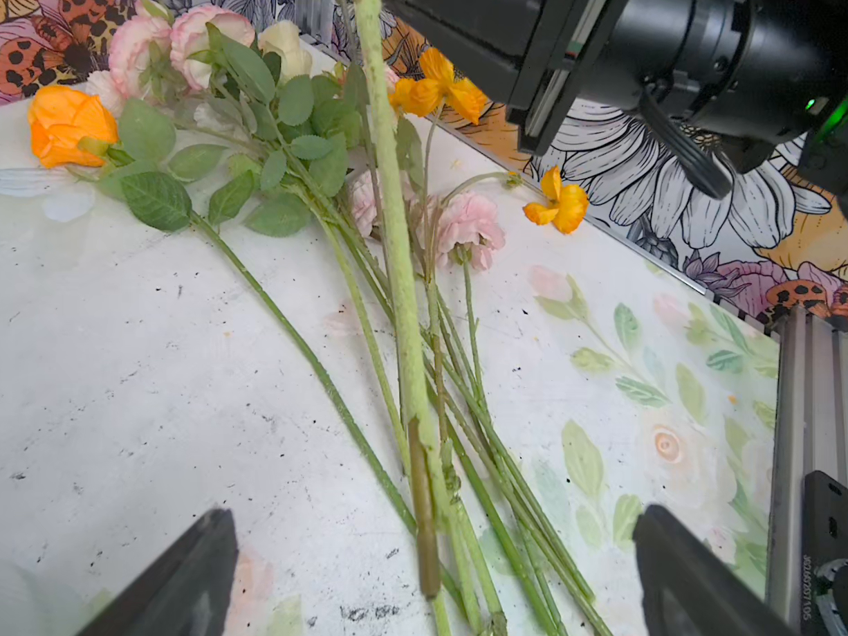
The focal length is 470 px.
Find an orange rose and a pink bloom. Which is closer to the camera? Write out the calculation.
Orange rose: pixel (64, 115), depth ~ 36.3 cm
Pink bloom: pixel (128, 48), depth ~ 40.3 cm
Depths: 36.3 < 40.3
Closer: orange rose
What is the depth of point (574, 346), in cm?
40.8
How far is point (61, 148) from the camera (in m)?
0.368
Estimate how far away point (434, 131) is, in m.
0.571
